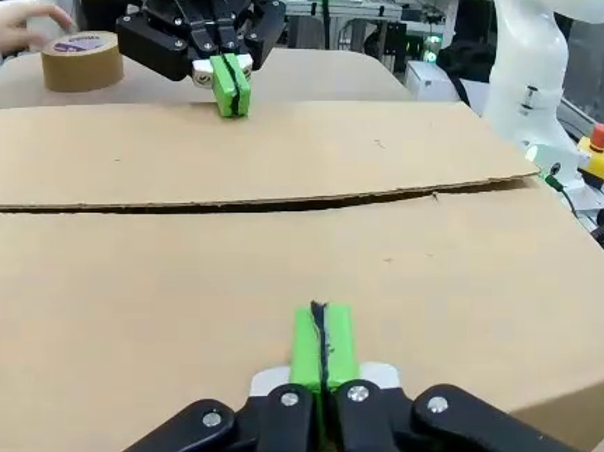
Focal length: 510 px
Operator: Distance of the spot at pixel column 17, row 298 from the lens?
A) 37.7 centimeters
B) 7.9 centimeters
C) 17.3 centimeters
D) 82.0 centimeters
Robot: C) 17.3 centimeters
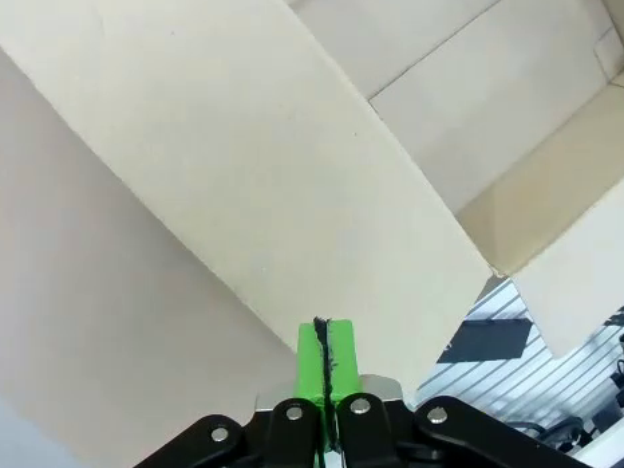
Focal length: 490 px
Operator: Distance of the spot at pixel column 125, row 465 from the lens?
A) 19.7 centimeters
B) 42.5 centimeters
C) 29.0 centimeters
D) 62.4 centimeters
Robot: B) 42.5 centimeters
